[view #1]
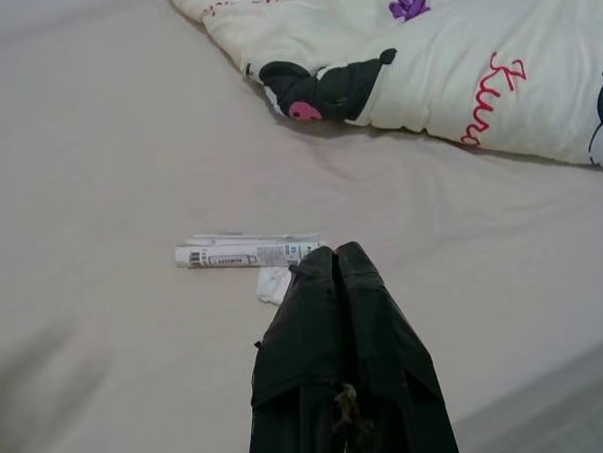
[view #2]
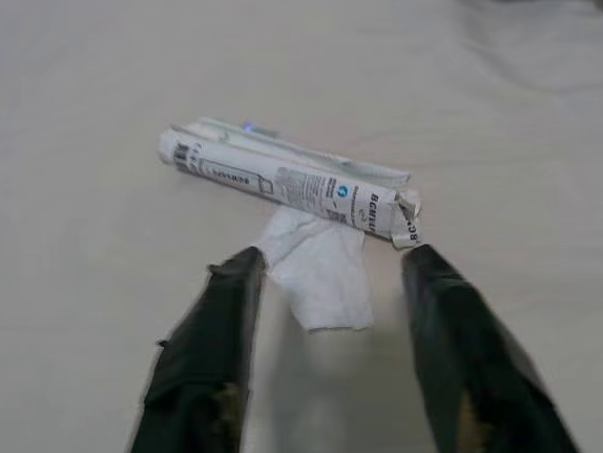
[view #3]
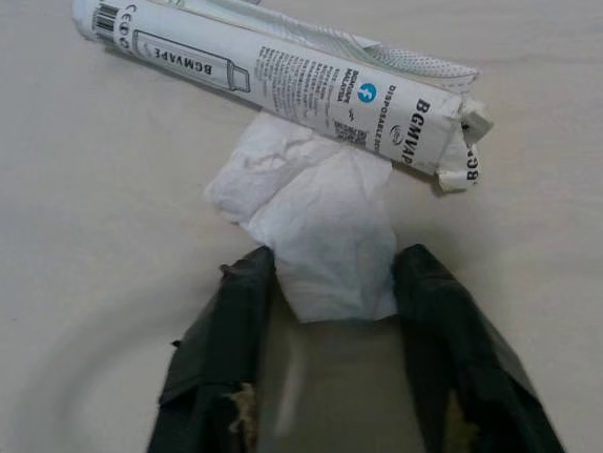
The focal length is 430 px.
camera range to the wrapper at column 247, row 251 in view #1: 15.0 inches
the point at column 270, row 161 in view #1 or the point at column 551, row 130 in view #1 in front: the point at column 551, row 130 in view #1
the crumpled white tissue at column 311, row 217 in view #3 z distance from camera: 4.2 inches
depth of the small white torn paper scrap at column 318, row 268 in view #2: 7.0 inches
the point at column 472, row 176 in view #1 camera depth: 16.4 inches
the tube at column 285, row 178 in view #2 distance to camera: 7.6 inches
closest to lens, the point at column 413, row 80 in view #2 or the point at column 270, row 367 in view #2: the point at column 270, row 367 in view #2
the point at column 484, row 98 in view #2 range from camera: 8.0 inches
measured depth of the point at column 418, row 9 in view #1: 21.2 inches
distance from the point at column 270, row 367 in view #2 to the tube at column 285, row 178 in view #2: 3.2 inches
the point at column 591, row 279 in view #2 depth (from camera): 6.1 inches
